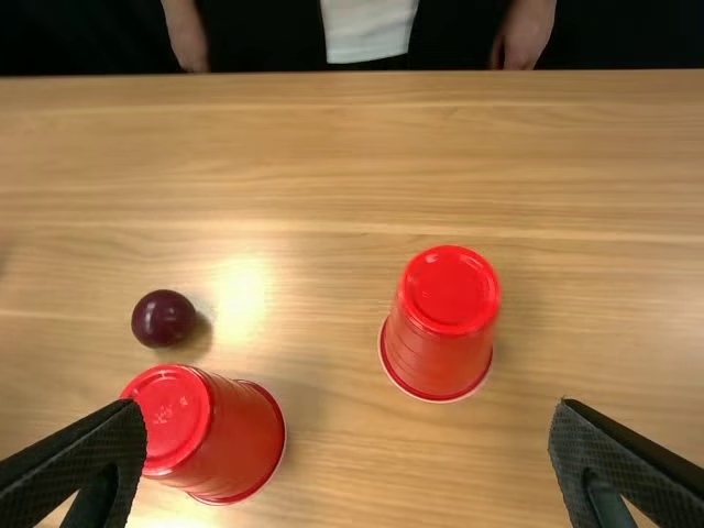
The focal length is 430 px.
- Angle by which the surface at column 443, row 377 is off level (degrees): 83
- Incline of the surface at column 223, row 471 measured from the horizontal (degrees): 82
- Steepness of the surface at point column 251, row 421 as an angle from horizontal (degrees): 83
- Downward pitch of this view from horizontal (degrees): 61
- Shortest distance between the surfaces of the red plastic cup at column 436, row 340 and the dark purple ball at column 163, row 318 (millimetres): 160
